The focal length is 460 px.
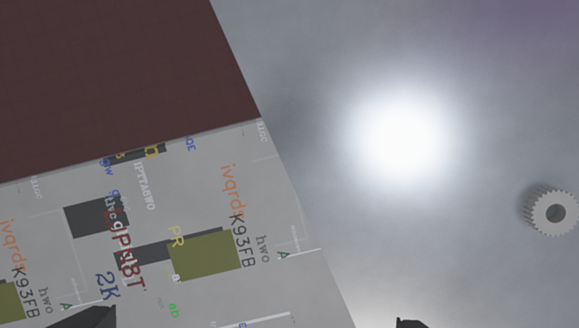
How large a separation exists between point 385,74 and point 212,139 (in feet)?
0.388

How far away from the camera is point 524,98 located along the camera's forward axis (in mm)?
292

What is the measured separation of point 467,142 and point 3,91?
1128 millimetres

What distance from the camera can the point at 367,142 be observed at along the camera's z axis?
0.981 feet

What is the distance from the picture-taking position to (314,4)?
28.7cm

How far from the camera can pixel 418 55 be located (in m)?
0.290

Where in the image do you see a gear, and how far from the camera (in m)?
[561,213], 0.296 m

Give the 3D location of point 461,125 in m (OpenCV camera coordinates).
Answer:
(0.110, -0.025, 0.296)

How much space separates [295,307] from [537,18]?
24.2 cm

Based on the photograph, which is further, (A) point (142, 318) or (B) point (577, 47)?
(A) point (142, 318)

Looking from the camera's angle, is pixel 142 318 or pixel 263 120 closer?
pixel 263 120

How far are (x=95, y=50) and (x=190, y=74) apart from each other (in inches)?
8.90

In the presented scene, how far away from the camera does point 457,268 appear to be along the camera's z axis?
31.1cm

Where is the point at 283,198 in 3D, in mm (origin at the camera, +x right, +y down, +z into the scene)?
(-4, 23, 307)

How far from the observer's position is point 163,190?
1.010 feet

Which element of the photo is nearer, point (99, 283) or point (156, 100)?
point (99, 283)

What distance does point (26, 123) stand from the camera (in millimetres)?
1099

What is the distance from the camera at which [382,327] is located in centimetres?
31.8
